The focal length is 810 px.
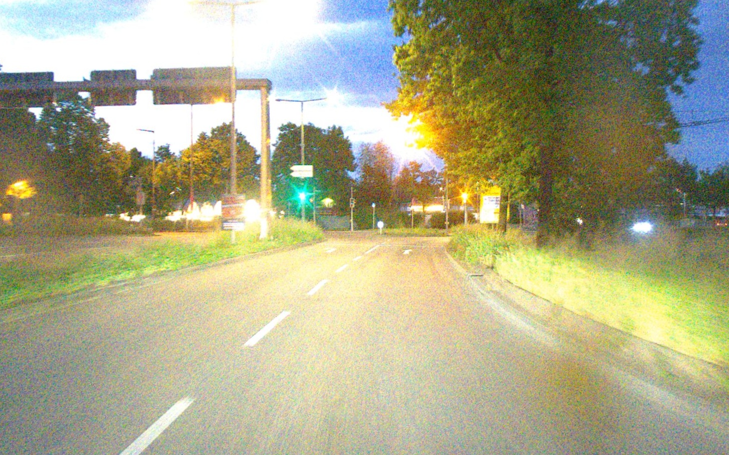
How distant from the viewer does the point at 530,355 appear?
352 inches

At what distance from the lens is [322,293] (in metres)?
15.3

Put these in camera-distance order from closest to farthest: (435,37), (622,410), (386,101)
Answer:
(622,410)
(435,37)
(386,101)

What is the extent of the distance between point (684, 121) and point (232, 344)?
13811mm

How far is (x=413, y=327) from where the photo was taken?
1090cm

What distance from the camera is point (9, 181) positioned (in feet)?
200

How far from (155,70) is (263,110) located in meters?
5.91

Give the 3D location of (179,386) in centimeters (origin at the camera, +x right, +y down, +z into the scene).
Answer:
(-158, 130, 698)

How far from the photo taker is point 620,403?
675 centimetres

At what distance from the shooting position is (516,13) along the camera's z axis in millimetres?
17051

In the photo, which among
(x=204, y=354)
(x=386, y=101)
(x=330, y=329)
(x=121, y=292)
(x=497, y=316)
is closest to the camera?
(x=204, y=354)

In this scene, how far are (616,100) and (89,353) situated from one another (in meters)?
15.8

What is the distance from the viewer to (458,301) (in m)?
14.3

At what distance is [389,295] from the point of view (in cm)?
1509

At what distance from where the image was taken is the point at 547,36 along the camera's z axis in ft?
60.2

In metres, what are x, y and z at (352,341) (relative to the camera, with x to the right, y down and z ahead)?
(-0.15, 1.30, 9.75)

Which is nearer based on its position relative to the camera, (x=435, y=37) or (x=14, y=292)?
(x=14, y=292)

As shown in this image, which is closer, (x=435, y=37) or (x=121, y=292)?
(x=121, y=292)

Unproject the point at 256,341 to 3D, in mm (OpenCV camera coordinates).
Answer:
(-1253, 1266, 9476)

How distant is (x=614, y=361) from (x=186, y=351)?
4421mm

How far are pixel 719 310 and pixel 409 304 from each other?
22.6 ft

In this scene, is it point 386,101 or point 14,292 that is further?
point 386,101

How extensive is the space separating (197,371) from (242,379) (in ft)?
1.80
